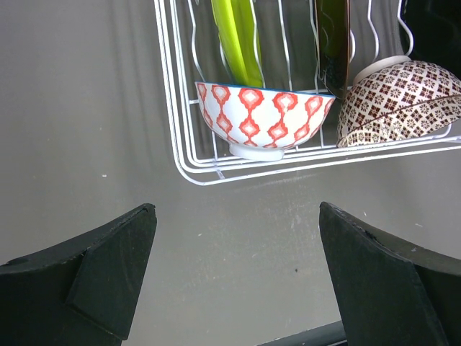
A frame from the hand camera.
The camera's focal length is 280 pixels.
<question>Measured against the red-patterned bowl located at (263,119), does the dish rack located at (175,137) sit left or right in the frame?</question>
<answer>left</answer>
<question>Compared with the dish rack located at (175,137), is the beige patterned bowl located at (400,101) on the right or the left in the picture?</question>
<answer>right</answer>
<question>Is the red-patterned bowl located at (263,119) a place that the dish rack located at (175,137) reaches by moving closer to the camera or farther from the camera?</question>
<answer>closer</answer>
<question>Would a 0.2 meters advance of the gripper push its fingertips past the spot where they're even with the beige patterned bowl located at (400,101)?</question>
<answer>yes</answer>
